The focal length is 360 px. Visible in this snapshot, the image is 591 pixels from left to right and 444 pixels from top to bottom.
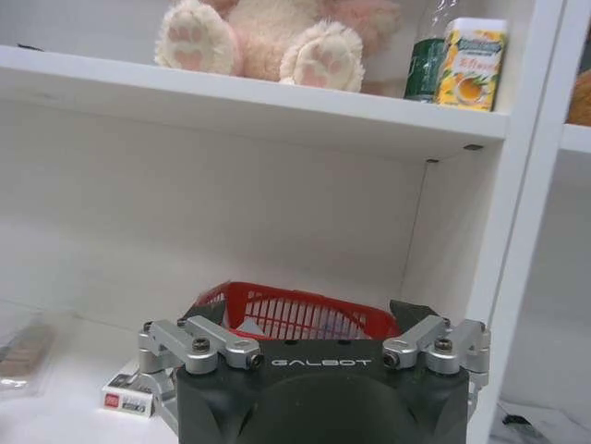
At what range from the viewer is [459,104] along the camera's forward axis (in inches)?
11.67

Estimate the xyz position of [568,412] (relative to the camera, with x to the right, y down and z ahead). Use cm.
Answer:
(39.0, 26.4, 50.6)

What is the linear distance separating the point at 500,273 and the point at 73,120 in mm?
606

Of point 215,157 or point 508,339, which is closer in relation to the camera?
point 508,339

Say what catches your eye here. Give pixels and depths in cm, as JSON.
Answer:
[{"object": "red basket", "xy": [295, 315], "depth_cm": 53.0}]

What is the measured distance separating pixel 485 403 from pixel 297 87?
28.9 cm

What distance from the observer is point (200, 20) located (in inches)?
11.62

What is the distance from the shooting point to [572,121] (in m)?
0.283

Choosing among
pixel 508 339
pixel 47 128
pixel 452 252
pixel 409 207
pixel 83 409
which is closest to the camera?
pixel 508 339

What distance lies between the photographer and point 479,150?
0.312 metres

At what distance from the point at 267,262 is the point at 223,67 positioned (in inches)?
11.66

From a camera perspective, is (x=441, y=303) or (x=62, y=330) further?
(x=62, y=330)

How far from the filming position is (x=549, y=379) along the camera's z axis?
20.00 inches

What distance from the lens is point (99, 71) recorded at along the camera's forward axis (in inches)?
11.65

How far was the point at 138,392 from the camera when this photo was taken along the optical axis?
38.8 cm

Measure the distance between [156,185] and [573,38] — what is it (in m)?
0.507

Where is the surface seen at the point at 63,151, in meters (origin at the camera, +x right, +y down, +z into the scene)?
(-0.359, -0.115, 0.563)

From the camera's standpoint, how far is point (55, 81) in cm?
33.2
